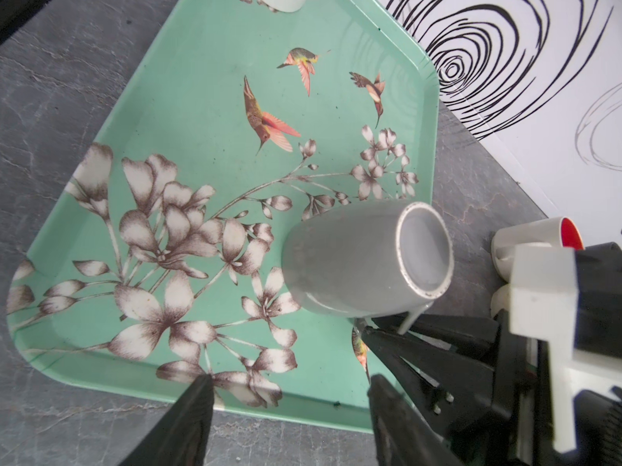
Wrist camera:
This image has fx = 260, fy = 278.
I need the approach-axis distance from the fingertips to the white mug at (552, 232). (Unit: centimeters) The approach depth from the fingertips to the white mug at (552, 232) is about 25.2 cm.
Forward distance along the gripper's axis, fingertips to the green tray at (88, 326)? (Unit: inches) The approach depth from the fingertips to the green tray at (88, 326) is about 2.1 in.
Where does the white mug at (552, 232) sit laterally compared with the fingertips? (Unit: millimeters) To line the gripper up with the white mug at (552, 232), it needs to move 356 mm to the right.
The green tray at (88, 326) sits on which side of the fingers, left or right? Compared with the jaws, the green tray at (88, 326) is off to the left.
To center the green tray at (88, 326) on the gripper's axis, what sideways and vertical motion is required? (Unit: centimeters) The alignment correction needed for the green tray at (88, 326) in gripper coordinates is 11.6 cm to the left and 2.3 cm down.
